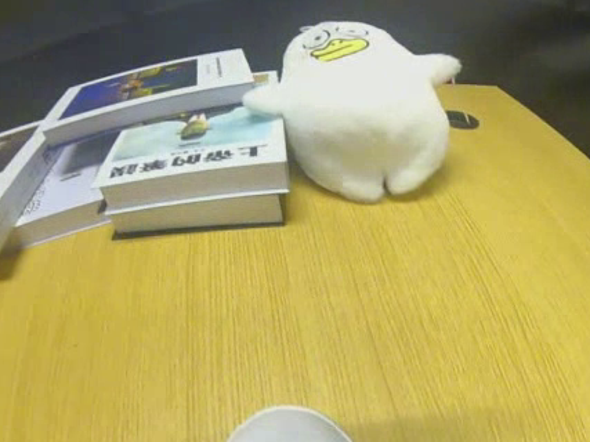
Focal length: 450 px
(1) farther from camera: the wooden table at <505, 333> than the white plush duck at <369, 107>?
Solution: No
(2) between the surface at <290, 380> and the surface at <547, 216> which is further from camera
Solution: That's the surface at <547, 216>.
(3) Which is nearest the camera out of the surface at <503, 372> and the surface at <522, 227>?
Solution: The surface at <503, 372>, I think.
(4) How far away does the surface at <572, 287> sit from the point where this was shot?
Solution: Its depth is about 0.314 m.
